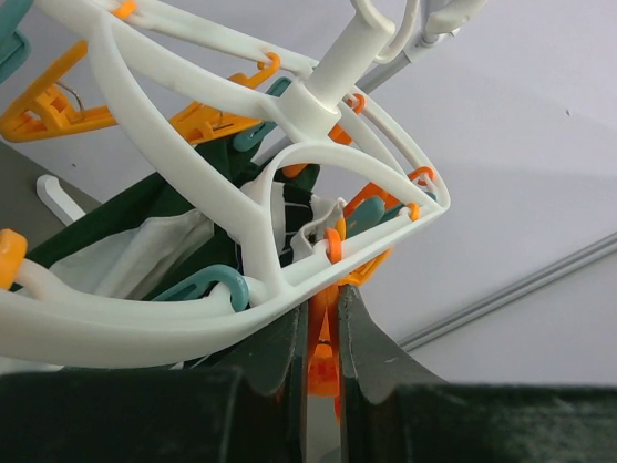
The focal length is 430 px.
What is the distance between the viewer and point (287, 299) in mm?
117

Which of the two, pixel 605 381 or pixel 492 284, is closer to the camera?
pixel 605 381

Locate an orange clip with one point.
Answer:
(321, 363)

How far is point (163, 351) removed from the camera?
0.303ft

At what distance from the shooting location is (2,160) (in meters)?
0.64

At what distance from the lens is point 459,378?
3.241 feet

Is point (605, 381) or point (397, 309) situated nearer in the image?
point (605, 381)

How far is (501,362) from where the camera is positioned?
0.94 meters

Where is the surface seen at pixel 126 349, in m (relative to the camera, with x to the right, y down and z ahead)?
(-0.037, 0.024, 0.088)

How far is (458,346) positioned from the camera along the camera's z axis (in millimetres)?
1031

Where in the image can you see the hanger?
[129, 328]

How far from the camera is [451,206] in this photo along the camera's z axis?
2.736 feet

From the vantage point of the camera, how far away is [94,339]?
0.280ft

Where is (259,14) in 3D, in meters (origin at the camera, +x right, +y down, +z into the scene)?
(-0.065, -0.292, 0.587)

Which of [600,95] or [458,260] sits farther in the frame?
[458,260]

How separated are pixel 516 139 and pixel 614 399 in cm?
80.0

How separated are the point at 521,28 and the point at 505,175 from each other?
263 millimetres

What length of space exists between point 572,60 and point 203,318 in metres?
0.75

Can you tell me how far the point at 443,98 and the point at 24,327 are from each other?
0.70 m
